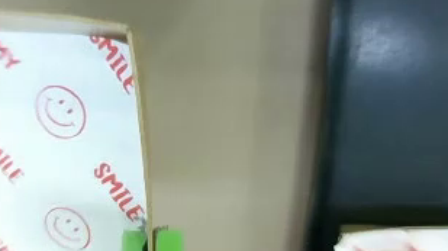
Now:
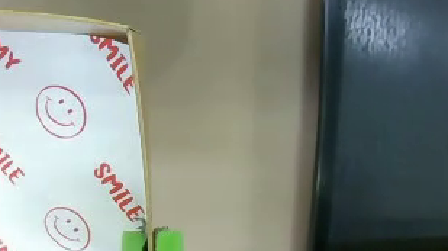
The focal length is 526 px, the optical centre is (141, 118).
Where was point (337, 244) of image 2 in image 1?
[337, 209]
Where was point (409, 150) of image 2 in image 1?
[413, 112]
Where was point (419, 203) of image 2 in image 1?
[422, 170]
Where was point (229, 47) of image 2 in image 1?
out of view
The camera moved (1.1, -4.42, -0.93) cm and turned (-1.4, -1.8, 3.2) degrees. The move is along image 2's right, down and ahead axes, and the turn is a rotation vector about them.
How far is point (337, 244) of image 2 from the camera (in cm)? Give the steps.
Same point in image 1: (337, 209)
Lens distortion: too large to triangulate
Estimated depth ≈ 35.8 cm
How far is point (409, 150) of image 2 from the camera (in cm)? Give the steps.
Same point in image 1: (413, 112)
Lens distortion: too large to triangulate
Estimated depth ≈ 32.8 cm
